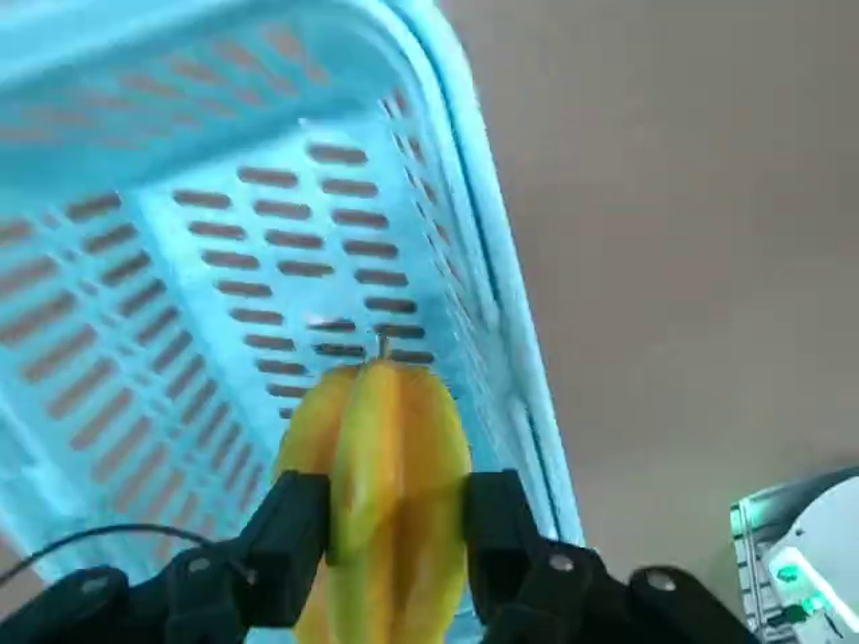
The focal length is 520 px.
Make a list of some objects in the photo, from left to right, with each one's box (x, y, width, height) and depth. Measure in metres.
1. blue plastic basket: [0, 0, 581, 550], 0.341 m
2. white electronic device: [762, 476, 97, 168], 0.455 m

